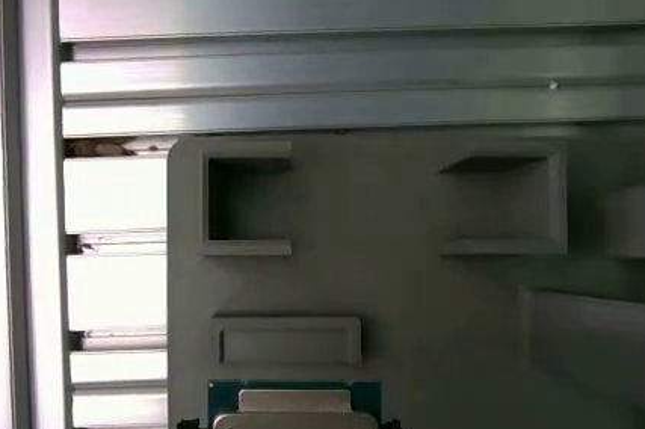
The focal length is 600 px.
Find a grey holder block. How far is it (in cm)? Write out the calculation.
Location: (284, 340)
Endpoints: (213, 341), (360, 341)
Apparent size = 360 - 213 = 147 px
Physical size ≈ 5.6 cm
Depth = focal length × physical size / apparent size = 600 × 5.6 / 147 = 22.9 cm
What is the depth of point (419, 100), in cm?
24.7
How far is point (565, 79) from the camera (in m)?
0.247
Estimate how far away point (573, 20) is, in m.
0.246
